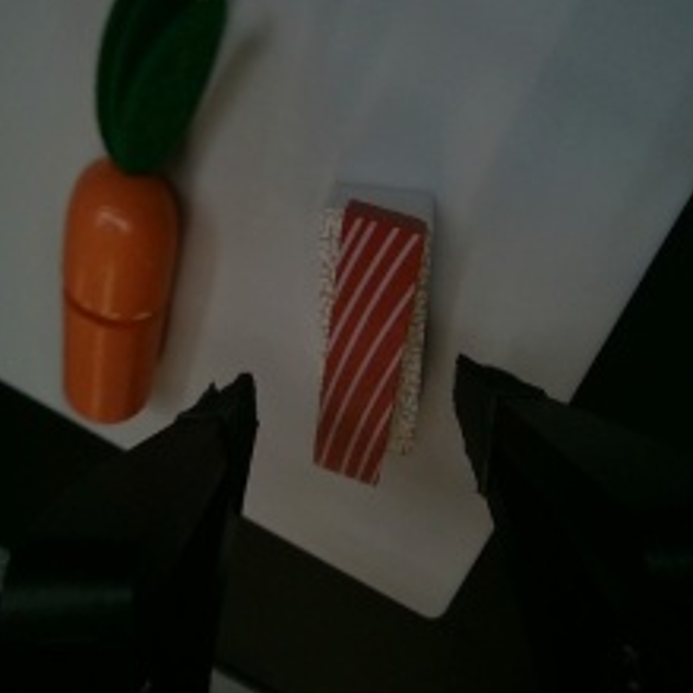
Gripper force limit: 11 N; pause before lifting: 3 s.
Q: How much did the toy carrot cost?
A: The photo can't tell.
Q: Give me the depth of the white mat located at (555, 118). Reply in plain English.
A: It's 17.1 cm away.
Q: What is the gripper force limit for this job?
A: 11 N
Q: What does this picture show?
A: It shows a toy carrot and a toy piece of salmon sushi on a white surface, with dark gripper fingers in the foreground.
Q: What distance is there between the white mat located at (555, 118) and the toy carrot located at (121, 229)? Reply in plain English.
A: About 15.7 cm apart.
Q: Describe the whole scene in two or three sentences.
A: Two dark gripper fingers reach in from the bottom of a dimly lit view. Between and beyond them, a toy piece of salmon sushi lies on a white board-like surface, with an orange toy carrot with a green top to its left. The area around the white surface is very dark.
